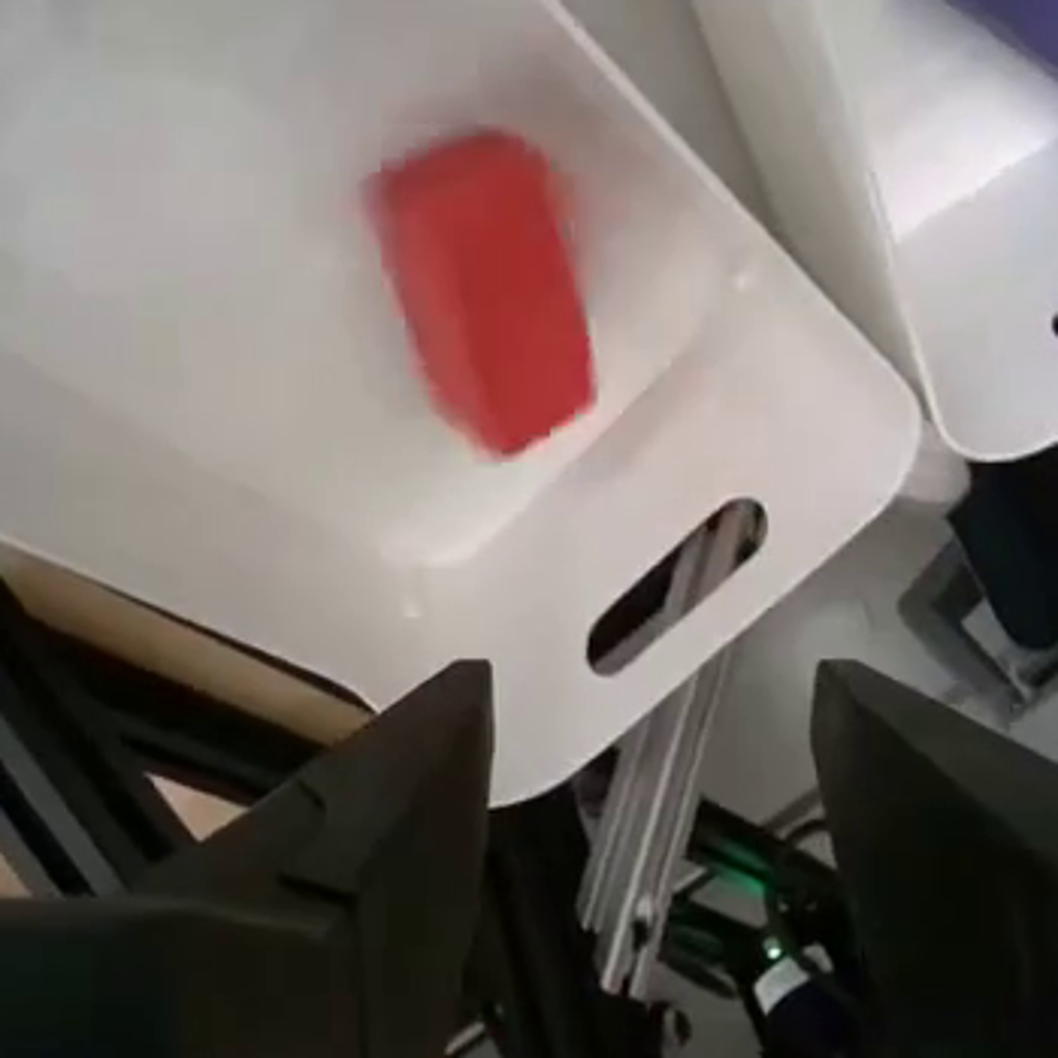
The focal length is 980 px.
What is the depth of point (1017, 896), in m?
0.06
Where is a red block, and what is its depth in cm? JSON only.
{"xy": [479, 288], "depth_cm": 20.1}
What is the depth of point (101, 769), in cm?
17.9
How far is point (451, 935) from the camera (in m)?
0.08
